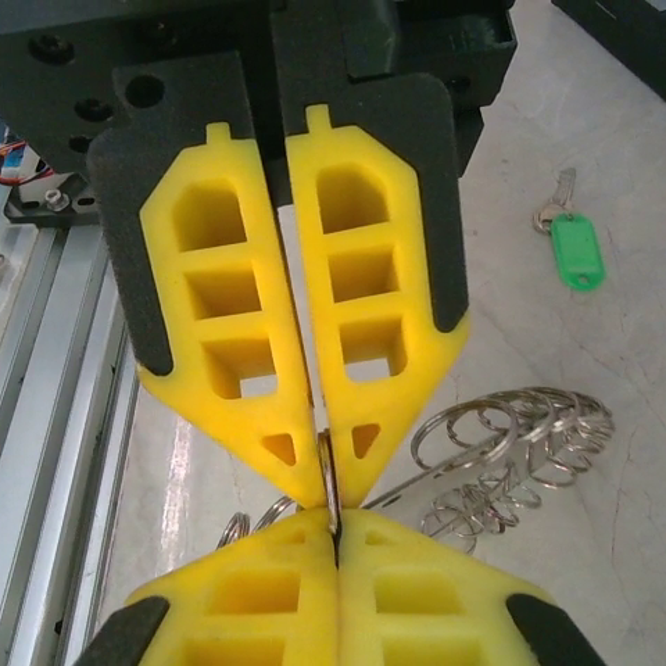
> Suppose the bright green plastic tag near 576,246 moved straight down the image without any sideways drift. Would it end up in the right half of the frame?
Yes
> If the photo were rotated a quarter turn counterclockwise, would the bright green plastic tag near 576,246 end up nearer the top or bottom?
Top
